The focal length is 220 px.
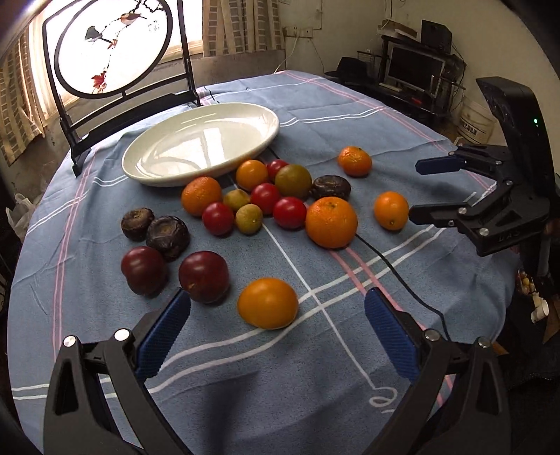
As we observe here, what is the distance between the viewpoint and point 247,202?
8.18 inches

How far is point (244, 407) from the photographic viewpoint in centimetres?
10.0

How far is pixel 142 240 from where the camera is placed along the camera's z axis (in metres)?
0.198

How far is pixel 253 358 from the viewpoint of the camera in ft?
0.413

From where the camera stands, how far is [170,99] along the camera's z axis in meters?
0.415

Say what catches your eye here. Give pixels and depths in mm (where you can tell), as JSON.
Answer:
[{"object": "orange", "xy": [268, 302], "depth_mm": 126}, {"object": "black cable", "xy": [397, 276]}]

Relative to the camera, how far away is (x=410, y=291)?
0.484 ft

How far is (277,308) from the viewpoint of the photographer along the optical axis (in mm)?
126

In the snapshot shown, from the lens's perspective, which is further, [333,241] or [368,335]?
[333,241]

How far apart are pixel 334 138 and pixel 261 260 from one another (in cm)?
25.3

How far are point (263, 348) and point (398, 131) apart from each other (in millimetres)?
434

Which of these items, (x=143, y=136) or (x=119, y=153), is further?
(x=119, y=153)

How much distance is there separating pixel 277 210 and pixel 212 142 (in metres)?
0.203

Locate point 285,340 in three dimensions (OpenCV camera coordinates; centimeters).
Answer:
(0.6, 7.6, 13.4)

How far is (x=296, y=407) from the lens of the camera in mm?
99

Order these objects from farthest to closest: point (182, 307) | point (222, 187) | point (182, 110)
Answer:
1. point (182, 110)
2. point (222, 187)
3. point (182, 307)

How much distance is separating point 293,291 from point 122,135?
0.555 meters

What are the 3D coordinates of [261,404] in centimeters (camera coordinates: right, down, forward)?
(-1.0, 10.9, 10.2)
